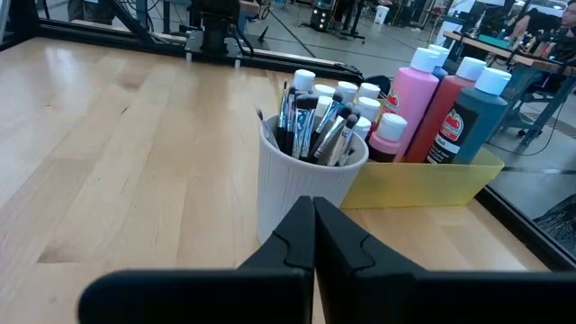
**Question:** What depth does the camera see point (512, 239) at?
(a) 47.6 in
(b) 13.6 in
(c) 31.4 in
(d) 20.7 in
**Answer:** (b)

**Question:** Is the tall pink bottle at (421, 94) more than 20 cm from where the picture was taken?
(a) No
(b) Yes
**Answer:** (b)

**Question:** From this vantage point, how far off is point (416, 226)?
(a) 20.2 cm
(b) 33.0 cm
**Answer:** (b)

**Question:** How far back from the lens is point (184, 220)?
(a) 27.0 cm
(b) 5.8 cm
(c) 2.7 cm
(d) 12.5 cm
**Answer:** (a)

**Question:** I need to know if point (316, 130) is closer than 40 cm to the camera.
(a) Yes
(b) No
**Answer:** (a)

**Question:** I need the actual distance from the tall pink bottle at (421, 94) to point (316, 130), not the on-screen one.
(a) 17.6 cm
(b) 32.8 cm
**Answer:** (a)

